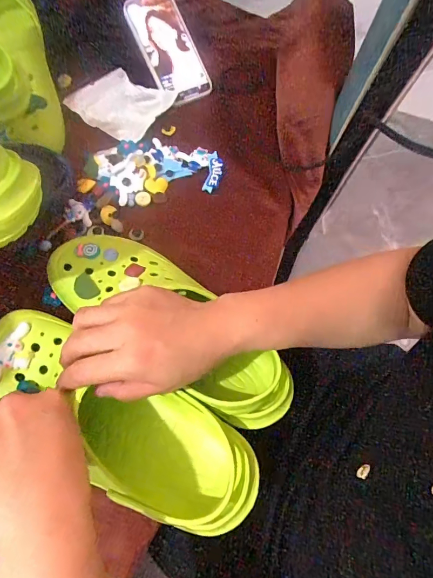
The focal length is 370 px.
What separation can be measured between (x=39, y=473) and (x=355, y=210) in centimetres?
134.3

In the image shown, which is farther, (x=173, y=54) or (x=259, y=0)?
(x=259, y=0)

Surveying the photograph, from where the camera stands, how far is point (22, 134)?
0.49 metres

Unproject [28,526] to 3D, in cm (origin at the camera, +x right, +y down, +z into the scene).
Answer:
(-10.7, 13.5, 21.2)

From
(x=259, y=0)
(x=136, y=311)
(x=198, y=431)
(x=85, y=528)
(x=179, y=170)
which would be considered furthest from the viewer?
(x=259, y=0)

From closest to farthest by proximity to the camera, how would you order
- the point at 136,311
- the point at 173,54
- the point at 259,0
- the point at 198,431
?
the point at 136,311 < the point at 198,431 < the point at 173,54 < the point at 259,0

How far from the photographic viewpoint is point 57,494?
229mm

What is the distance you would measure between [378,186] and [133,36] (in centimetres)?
100.5

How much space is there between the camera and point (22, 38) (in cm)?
50.2

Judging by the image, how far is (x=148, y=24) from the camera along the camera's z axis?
0.57 m

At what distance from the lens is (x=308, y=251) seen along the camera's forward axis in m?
1.48

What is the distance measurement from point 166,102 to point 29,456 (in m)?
0.52

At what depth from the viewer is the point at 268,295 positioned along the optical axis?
0.34 metres

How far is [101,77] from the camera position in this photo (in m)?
0.60

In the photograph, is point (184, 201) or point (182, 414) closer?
point (182, 414)

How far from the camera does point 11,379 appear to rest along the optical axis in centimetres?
34.4

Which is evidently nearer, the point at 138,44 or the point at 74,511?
the point at 74,511

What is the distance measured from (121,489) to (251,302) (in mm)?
185

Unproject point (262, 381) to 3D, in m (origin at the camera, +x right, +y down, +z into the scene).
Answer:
(0.047, 0.095, 0.382)

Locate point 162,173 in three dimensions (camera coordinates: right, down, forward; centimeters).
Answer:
(-7.4, -15.9, 51.5)

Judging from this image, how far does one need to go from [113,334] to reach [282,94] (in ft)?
2.19

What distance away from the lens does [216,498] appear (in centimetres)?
32.5

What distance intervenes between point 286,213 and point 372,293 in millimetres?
191
